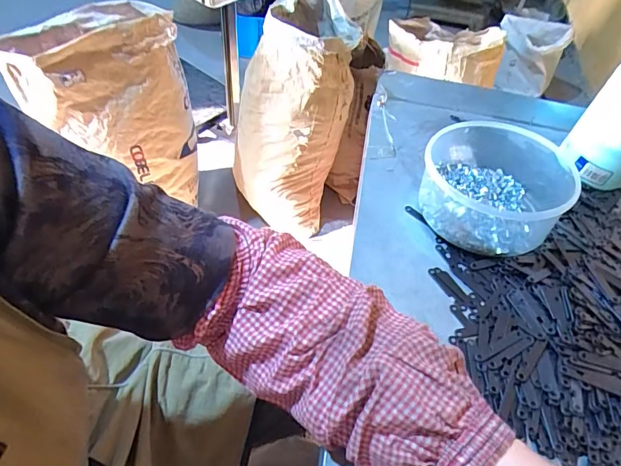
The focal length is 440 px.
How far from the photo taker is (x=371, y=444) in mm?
284

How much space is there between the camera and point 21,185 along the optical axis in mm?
220

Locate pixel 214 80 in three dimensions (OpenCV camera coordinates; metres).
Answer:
(-0.381, -0.606, 1.738)

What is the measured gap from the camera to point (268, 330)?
320 millimetres

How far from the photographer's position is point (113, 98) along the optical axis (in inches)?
39.96

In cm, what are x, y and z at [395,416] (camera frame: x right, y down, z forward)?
(5.2, 11.3, 26.9)

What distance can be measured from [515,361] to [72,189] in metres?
0.362

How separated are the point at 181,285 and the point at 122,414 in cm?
24.6

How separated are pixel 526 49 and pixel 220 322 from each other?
82.54 inches

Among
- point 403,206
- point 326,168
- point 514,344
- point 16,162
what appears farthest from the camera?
point 326,168

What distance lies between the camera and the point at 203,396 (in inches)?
20.10

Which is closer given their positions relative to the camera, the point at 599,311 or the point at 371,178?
the point at 599,311

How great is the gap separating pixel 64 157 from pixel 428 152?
0.345 m

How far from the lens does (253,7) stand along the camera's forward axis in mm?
1801

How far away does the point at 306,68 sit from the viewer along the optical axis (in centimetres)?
111.3

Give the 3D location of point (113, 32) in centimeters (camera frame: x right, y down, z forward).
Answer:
(-42.4, -43.2, 94.4)

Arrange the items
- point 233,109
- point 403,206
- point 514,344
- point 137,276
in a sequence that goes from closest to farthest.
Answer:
1. point 137,276
2. point 514,344
3. point 403,206
4. point 233,109

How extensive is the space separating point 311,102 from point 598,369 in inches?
37.75

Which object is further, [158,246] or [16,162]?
[158,246]

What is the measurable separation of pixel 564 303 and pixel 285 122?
0.940 m

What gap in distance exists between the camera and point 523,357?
37.8 centimetres

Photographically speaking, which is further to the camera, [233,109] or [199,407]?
[233,109]

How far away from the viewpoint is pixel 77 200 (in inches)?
9.77
